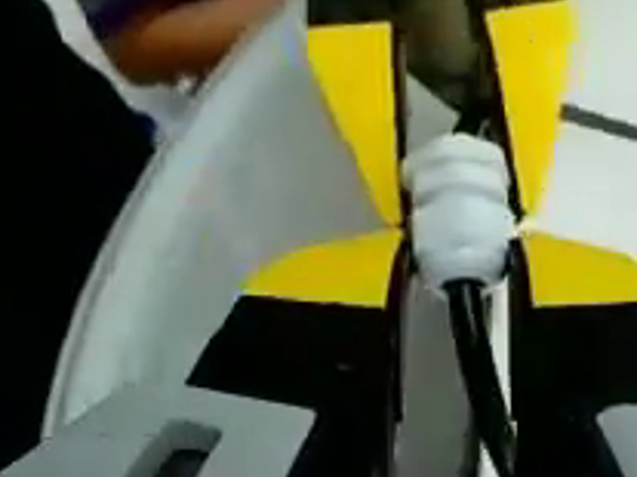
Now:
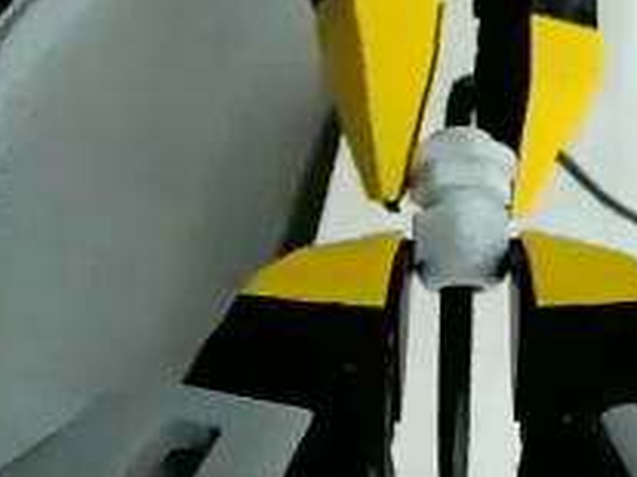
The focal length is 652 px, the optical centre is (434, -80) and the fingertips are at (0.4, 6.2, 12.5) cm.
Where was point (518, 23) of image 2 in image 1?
[484, 25]
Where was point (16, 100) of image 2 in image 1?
[169, 248]
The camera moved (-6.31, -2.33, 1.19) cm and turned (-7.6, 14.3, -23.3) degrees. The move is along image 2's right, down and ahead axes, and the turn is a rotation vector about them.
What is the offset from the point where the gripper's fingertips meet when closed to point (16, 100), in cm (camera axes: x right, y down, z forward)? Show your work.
In image 1: (169, 248)
Lens distortion: large, but it mostly cancels out here
Corrected for the turn = (169, 248) rotated by (7.6, -14.3, 23.3) degrees = (-135, 14)
Disparity in x = -135 - 16 = -151 px
Pixels from centre = -135 - 434 = -569 px
Depth = (focal length × move right - pixels from centre × move ahead) / disparity = (652 × (-6.31) - (-569) × 1.19) / (-151) = (-4114.12 - (-677.11)) / (-151) = -3437.01 / (-151) = 22.8 cm
Right of the camera ≈ -17.7 cm
Down from the camera ≈ 7.6 cm
Offset = (right, down, depth) - fingertips = (-17.7, 7.6, 22.8) - (0.4, 6.2, 12.5) = (-18.1, 1.4, 10.3) cm
Between the fingers? no
